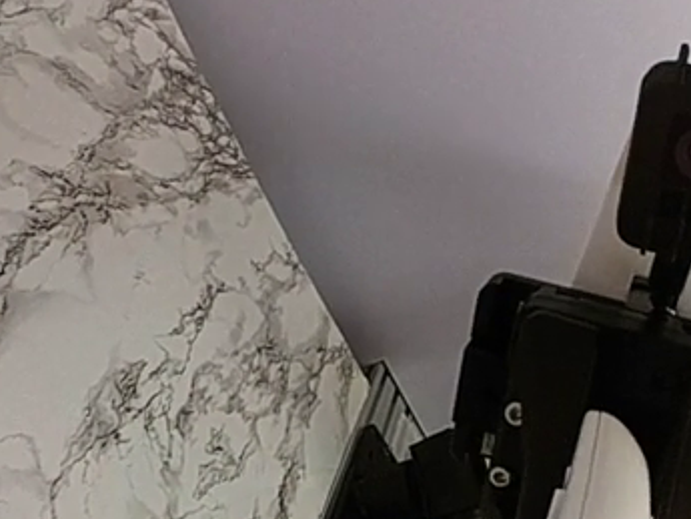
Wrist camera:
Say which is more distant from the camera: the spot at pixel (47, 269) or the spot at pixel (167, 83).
the spot at pixel (167, 83)
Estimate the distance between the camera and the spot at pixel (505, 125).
~0.672 m
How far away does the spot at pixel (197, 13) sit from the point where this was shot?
~0.711 m
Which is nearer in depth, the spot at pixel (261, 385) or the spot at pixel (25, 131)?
the spot at pixel (25, 131)
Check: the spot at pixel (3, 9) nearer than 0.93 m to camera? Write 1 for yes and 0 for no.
1
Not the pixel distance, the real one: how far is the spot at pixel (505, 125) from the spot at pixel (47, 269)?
~0.461 m
